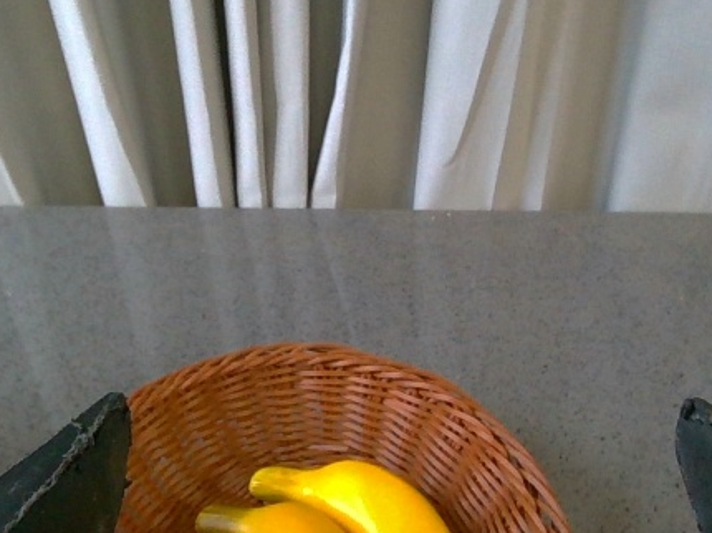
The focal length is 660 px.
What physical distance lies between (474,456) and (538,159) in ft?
1.158

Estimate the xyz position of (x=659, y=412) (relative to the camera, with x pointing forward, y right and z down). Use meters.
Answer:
(0.409, 0.188, 0.091)

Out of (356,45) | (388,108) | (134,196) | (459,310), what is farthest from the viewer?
(134,196)

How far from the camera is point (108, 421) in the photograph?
0.090 meters

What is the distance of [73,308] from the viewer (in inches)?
20.03

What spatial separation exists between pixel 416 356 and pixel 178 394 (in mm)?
176

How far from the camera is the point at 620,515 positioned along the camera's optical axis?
1.138ft

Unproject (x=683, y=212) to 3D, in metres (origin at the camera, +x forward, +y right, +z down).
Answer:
(0.616, 0.306, -0.050)

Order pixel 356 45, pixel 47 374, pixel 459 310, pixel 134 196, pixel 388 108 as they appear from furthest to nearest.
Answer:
pixel 134 196
pixel 388 108
pixel 356 45
pixel 459 310
pixel 47 374

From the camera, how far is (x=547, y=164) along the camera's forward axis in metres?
0.596

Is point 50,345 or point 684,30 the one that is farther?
point 684,30

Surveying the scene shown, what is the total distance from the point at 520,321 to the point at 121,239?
35.5 cm

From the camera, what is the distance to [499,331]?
47.8cm

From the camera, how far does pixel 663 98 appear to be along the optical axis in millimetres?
553

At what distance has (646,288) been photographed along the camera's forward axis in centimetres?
51.8

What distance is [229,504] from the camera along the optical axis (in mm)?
342

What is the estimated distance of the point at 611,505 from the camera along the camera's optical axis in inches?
13.89

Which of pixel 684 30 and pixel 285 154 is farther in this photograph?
pixel 285 154

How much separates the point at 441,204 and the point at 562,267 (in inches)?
5.19

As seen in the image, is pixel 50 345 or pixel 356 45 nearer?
pixel 50 345

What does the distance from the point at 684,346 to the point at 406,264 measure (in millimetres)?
217

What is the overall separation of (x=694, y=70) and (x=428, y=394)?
381 mm

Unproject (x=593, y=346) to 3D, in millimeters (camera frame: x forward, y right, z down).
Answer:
(462, 166, 56)
